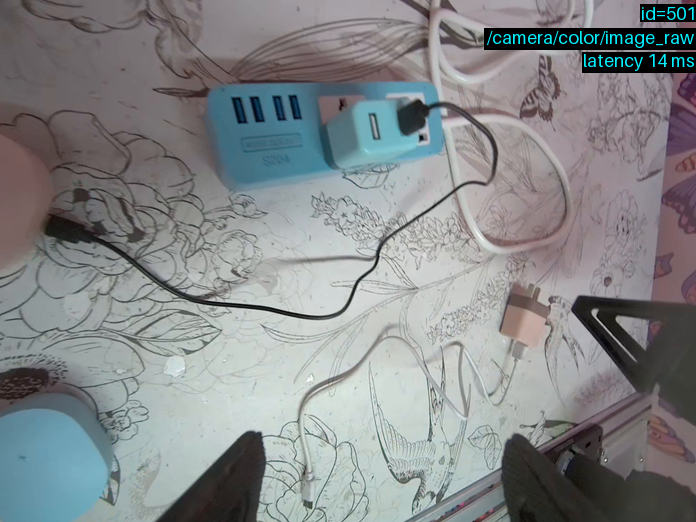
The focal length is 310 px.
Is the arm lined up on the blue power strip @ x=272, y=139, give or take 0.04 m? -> nope
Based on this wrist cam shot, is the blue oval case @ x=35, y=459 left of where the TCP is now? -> yep
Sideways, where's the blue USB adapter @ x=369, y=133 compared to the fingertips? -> 0.008 m to the left
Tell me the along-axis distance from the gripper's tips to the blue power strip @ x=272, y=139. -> approx. 0.129 m
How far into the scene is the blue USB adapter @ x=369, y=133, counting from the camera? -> approx. 0.159 m
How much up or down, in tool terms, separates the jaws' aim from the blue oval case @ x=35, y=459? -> 0.048 m down
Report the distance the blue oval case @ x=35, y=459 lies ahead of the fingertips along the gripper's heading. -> approx. 0.030 m
